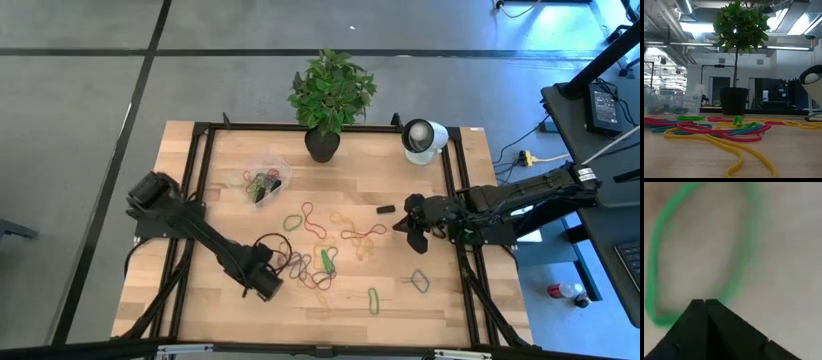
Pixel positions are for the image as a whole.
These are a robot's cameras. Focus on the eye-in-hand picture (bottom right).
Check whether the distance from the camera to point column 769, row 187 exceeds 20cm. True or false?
False

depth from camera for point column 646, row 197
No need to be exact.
11cm

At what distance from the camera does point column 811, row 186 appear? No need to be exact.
12cm

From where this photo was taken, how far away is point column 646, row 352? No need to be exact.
14cm

